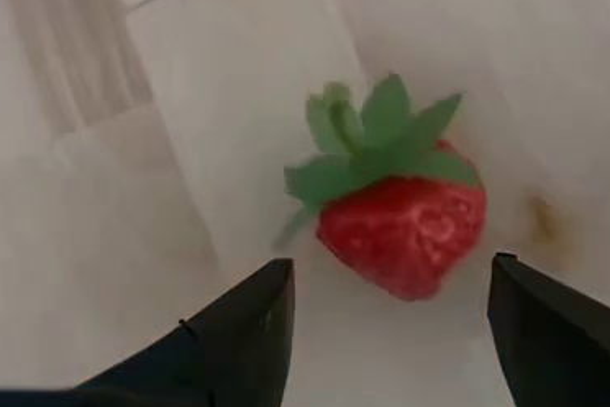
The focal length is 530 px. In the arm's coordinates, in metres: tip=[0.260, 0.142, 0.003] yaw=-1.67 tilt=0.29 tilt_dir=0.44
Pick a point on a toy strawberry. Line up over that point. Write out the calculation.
Toy strawberry: pixel (389, 187)
Spot straight below the gripper: (389, 278)
Offset right in the picture ≈ 0.000 m
Offset up in the picture ≈ 0.018 m
Picture right, in the arm's axes = (cos(yaw), sin(yaw)) = (cos(-1.67), sin(-1.67)) = (-0.099, -0.995)
Picture up, in the arm's axes = (-sin(yaw), cos(yaw)) = (0.995, -0.099)
Move = offset right × picture right + offset up × picture up = 0.000 × (-0.099, -0.995) + 0.018 × (0.995, -0.099) = (0.018, -0.002) m
Target = tip + move = (0.260, 0.142) + (0.018, -0.002) = (0.278, 0.140) m
Length of the move = √(0.018² + (-0.002)²) = 0.018 m
Lined up before the move (within 0.02 m)? 0.018 < 0.02, so yes
